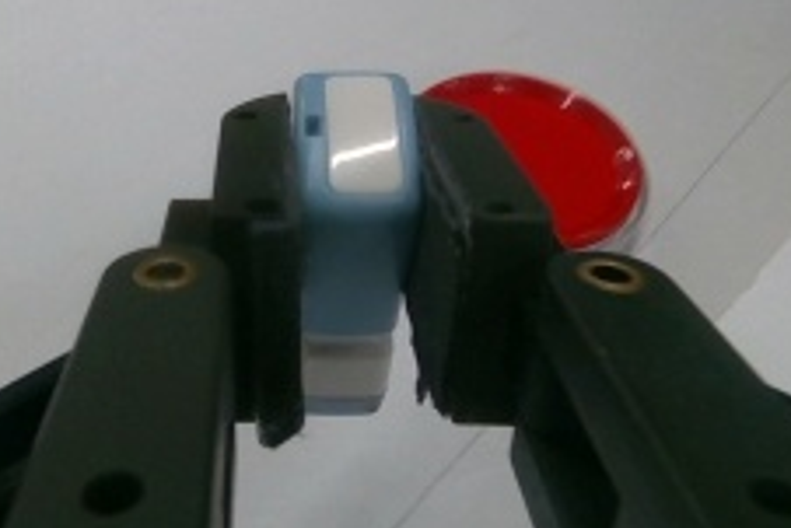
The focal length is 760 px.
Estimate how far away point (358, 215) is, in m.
0.099
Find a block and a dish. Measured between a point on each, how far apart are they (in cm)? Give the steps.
Block: pixel (348, 225), depth ≈ 10.0 cm
Dish: pixel (554, 159), depth ≈ 23.5 cm
Gap in the image plane ≈ 7.7 cm
Depth gap = 23.5 - 10.0 = 13.5 cm
Total distance = sqrt(gap in the image plane^2 + depth gap^2) = sqrt(7.7^2 + 13.5^2) = 15.5 cm
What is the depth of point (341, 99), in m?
0.110
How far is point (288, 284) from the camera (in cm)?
8.5
